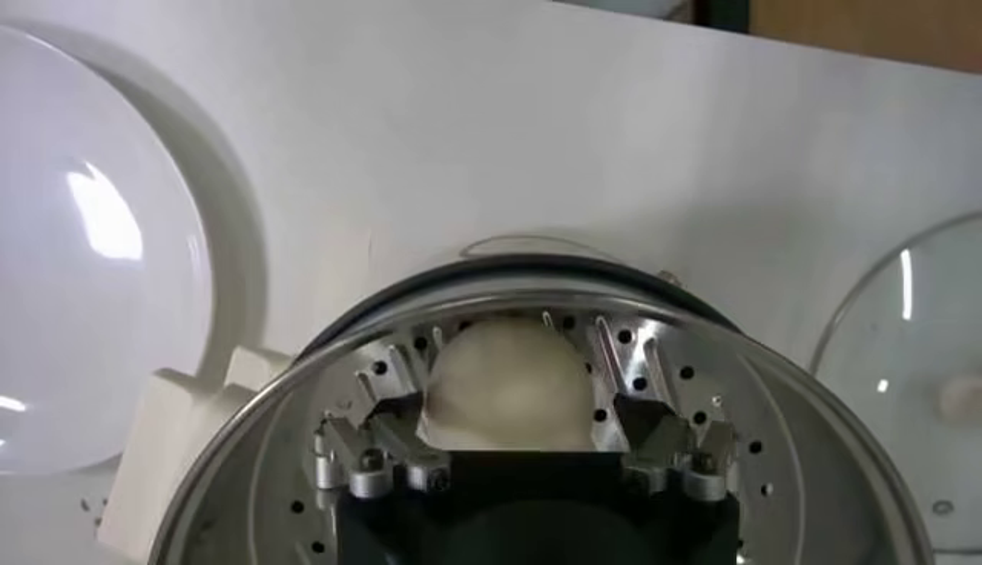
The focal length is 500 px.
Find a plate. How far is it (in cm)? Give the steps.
Position in the image: (103, 249)
Opposite edges: (106, 83), (106, 458)
Size in the image = 458 - 83 = 375 px
Physical size: about 28.4 cm
Distance from the camera = focal length * physical size / size in the image = 500 * 28.4 / 375 = 37.9 cm
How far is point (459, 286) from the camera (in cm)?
21.4
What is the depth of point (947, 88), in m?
0.36
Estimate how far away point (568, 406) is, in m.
0.23
